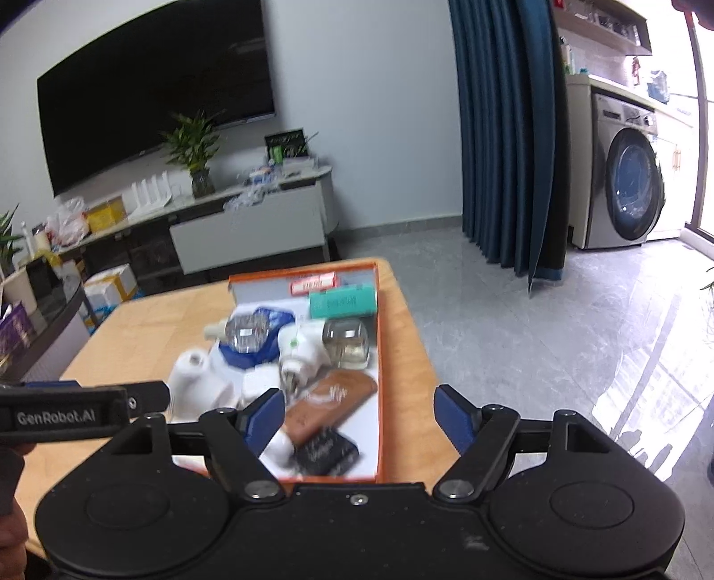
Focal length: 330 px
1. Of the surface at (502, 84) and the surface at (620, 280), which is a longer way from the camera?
The surface at (620, 280).
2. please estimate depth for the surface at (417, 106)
Approx. 1412 mm.
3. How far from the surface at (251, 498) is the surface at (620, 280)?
Approx. 1633 mm.
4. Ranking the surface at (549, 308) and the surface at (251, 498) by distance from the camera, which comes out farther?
The surface at (549, 308).
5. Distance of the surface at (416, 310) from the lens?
Approx. 1162 mm.
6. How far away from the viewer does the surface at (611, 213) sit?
Approx. 1148 mm.
